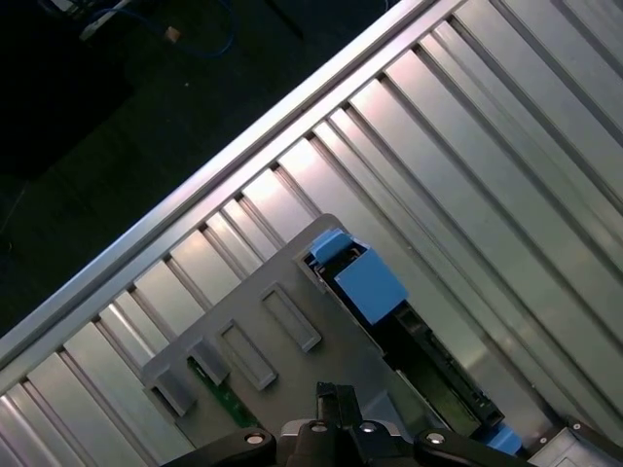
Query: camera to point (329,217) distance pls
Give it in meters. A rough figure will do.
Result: Around 0.32m.
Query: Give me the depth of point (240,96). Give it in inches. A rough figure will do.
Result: 46in from the camera.
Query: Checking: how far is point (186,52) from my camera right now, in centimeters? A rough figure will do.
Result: That's 119cm.
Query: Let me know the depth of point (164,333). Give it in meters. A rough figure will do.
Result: 0.32m from the camera.
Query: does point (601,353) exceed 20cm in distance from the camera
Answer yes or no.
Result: yes
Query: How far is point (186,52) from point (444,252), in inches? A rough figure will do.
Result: They're about 46in apart.
